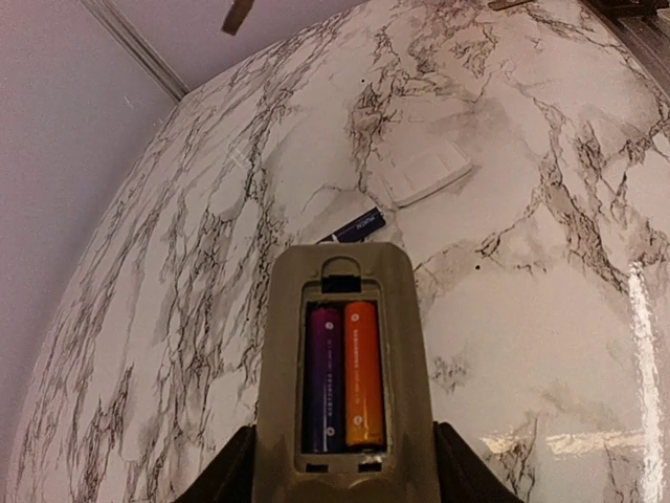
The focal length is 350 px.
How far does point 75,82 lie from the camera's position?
1.578 feet

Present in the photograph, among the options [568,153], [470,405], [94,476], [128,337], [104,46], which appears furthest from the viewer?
[104,46]

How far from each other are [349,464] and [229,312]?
0.514 ft

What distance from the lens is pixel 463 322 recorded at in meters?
0.140

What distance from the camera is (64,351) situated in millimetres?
330

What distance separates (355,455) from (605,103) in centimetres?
22.1

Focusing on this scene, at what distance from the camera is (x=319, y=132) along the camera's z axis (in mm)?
277

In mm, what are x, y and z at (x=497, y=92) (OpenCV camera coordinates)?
(104, -111, 203)

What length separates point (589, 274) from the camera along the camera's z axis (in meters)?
0.121

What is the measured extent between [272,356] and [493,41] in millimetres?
292

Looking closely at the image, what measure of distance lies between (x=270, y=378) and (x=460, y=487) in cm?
5.6

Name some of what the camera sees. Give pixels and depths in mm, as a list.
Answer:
- remote [340,267]: 112 mm
- orange battery [362,366]: 90 mm
- purple battery [322,377]: 90 mm

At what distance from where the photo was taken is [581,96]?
167 millimetres

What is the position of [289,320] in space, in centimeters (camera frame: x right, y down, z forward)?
(-1.5, 1.8, 10.1)

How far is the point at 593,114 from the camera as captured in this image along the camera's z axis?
0.157 meters

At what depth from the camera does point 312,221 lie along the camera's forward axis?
21.9cm

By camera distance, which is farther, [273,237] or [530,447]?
[273,237]

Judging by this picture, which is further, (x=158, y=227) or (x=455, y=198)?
(x=158, y=227)
